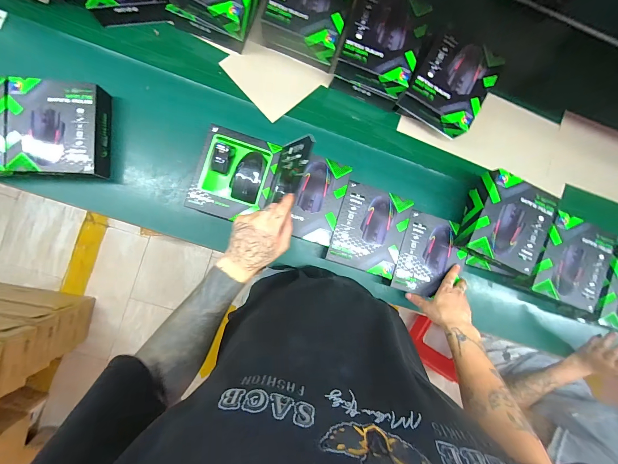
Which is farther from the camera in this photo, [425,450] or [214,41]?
[214,41]

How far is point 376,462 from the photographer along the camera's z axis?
0.192 meters

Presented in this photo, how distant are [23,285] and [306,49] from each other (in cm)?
153.6

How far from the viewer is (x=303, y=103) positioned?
2.155ft

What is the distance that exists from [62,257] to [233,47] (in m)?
1.245

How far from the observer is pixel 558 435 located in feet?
2.017

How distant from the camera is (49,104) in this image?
527 millimetres

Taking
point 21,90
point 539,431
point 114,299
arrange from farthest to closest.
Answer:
point 114,299 → point 539,431 → point 21,90

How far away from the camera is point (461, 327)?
1.664 feet

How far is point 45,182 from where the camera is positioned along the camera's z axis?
57.7 cm

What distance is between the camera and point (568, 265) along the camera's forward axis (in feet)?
1.951

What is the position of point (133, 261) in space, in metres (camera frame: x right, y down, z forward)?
(-0.823, 0.137, 1.282)

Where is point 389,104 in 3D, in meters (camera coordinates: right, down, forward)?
(0.192, -0.302, 0.644)

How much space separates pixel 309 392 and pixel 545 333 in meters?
0.828

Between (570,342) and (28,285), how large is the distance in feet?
6.509

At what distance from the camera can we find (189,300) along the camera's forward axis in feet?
1.273

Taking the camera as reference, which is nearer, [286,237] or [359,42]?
[286,237]

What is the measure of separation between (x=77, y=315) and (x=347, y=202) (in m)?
1.254

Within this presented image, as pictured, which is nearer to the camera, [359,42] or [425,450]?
[425,450]

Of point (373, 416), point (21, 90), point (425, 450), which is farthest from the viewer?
point (21, 90)

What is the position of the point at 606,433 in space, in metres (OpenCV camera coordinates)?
(0.650, 0.437, 0.599)

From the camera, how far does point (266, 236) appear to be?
39.7 cm

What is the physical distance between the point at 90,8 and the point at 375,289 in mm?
853
